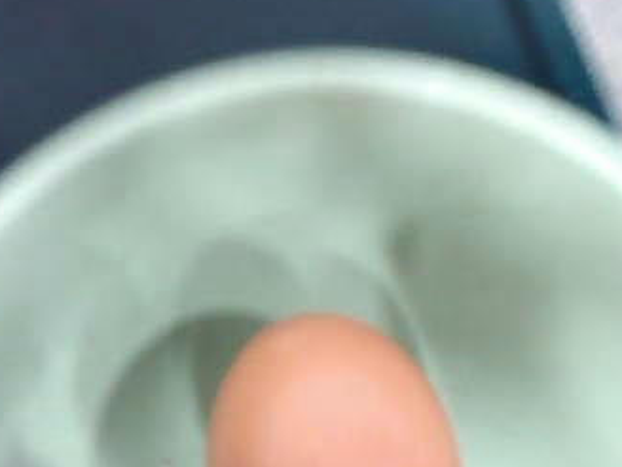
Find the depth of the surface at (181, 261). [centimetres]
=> approximately 16 cm
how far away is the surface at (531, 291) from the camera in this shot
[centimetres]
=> approximately 16 cm
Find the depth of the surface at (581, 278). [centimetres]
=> approximately 15 cm
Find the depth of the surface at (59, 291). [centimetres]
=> approximately 14 cm
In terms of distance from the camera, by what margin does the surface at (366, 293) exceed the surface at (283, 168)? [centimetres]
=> approximately 3 cm
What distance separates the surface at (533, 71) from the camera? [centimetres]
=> approximately 19 cm
